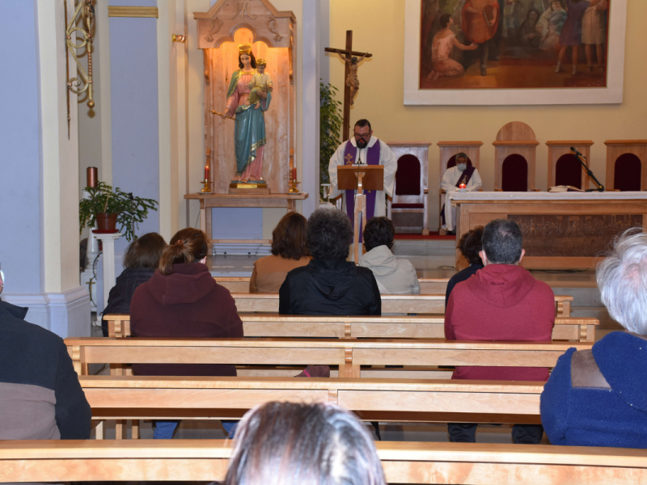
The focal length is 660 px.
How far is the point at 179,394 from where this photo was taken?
212cm

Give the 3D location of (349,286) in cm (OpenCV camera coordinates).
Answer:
(13, 22, 334)

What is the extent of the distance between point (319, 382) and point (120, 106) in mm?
5762

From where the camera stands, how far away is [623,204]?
7.51 m

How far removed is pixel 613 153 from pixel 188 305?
10.3 meters

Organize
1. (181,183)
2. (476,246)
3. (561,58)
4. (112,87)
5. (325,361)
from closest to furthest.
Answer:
(325,361) → (476,246) → (112,87) → (181,183) → (561,58)

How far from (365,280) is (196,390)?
1.45m

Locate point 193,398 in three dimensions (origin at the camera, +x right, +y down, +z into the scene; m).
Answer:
(-0.42, 0.50, 2.10)

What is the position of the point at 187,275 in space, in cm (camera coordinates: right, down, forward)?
(-60, 14, 289)

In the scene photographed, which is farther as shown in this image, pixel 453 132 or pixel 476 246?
pixel 453 132

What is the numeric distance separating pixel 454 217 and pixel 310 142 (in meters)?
3.30

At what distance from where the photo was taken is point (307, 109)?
8.64m

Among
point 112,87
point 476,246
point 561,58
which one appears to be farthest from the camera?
point 561,58

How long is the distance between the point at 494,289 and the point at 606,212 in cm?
549

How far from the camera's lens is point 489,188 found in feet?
39.6

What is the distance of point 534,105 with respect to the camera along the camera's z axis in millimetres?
12014

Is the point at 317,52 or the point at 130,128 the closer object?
the point at 130,128

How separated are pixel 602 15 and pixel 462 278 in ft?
33.5

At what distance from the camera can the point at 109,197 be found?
578 cm

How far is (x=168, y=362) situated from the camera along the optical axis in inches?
103

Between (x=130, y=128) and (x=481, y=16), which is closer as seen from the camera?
(x=130, y=128)

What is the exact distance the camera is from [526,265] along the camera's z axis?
7615 millimetres

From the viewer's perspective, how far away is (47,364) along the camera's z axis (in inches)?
67.4
